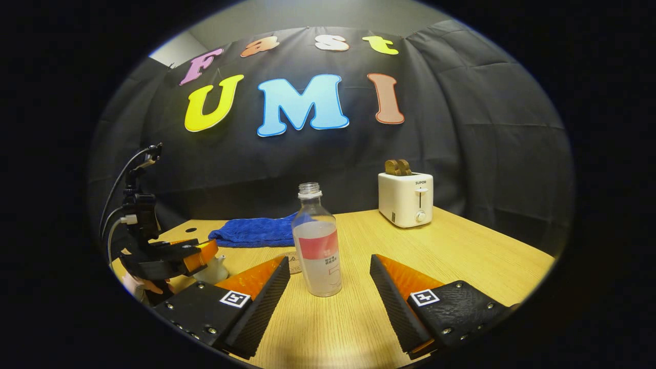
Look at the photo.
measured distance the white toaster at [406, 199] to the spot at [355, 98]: 485 millimetres
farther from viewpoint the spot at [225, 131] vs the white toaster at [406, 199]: the spot at [225, 131]
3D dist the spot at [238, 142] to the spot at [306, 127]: 280 millimetres
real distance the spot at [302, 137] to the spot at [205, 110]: 505 millimetres
